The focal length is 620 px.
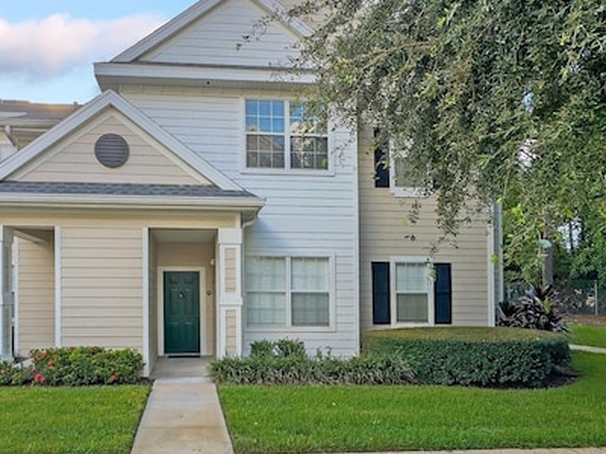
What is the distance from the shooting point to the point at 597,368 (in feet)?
42.6

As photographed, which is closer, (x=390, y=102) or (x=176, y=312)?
(x=390, y=102)

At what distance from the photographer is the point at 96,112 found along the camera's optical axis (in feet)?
35.0

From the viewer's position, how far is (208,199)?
1060 cm

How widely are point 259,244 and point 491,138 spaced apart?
7.71 metres

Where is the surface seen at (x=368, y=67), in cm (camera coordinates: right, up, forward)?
(70, 171, 658)

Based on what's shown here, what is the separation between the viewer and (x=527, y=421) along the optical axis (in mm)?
7748

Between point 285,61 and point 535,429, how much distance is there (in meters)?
8.65

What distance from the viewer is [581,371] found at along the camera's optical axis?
1243 centimetres

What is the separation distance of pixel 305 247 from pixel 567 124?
8737 millimetres

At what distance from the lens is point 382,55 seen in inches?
243

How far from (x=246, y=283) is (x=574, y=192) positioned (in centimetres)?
876

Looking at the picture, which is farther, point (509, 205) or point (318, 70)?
point (318, 70)

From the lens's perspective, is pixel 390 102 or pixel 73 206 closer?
pixel 390 102

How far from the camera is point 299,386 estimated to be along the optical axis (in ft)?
31.9

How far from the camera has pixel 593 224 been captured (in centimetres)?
669

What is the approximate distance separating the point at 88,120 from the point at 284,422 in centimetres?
647

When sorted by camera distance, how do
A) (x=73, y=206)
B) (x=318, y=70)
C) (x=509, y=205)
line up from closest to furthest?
(x=509, y=205), (x=318, y=70), (x=73, y=206)

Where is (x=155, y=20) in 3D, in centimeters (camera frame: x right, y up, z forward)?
(-345, 482, 1408)

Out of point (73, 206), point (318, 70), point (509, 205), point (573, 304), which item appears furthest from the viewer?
point (573, 304)

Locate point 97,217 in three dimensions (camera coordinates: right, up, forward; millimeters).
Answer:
(-3629, 175, 10706)

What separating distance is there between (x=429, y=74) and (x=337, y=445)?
12.7 ft

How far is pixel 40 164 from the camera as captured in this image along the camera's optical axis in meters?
10.6
